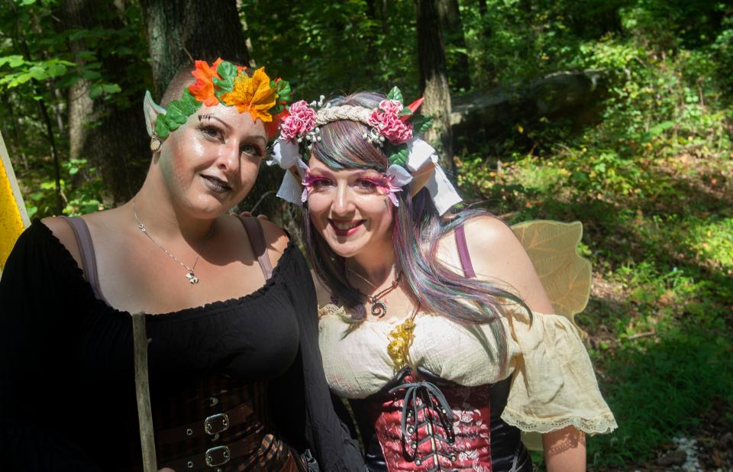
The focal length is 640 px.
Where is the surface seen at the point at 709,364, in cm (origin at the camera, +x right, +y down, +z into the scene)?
(258, 97, 482)

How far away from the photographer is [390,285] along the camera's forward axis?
243 centimetres

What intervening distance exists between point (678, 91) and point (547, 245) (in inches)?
333

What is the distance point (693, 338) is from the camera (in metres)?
5.16

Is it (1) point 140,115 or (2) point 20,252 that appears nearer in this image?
(2) point 20,252

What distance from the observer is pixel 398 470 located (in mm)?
2334

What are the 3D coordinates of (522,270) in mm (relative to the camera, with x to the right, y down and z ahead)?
(551, 123, 2264)

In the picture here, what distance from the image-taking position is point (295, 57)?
20.4ft

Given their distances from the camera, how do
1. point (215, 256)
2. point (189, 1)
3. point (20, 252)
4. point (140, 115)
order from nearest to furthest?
1. point (20, 252)
2. point (215, 256)
3. point (189, 1)
4. point (140, 115)

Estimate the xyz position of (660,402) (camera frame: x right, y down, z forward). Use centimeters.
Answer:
(209, 118, 457)

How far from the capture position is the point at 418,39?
723 cm

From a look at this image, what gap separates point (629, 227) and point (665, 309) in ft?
5.60

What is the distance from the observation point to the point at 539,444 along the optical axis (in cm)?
261

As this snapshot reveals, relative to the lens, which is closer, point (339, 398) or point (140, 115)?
point (339, 398)

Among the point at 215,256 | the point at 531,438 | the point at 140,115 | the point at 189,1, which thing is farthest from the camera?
the point at 140,115

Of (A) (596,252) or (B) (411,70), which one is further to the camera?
(B) (411,70)

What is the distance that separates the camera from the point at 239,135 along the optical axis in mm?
2059

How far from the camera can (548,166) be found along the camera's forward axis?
9.09 metres

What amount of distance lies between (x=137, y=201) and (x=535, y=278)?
1.39 metres

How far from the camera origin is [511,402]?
2.26m

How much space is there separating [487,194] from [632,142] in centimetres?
279

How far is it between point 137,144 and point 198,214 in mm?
4625

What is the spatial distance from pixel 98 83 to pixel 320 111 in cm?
268
